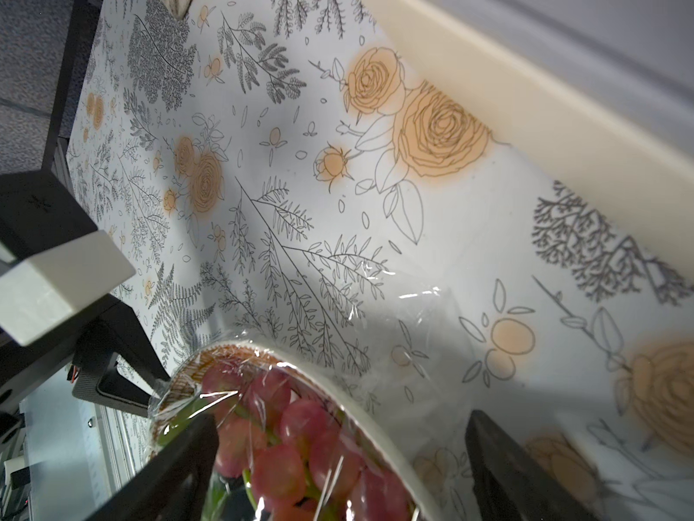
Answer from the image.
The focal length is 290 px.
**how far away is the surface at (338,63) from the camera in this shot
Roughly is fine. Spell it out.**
one hundred forty-five millimetres

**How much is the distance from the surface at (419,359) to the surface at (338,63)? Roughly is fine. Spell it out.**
one hundred thirty-five millimetres

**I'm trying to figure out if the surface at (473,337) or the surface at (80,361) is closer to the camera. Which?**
the surface at (473,337)

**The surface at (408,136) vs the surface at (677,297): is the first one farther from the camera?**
yes

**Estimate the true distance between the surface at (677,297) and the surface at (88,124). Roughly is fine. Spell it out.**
five hundred fifty-nine millimetres

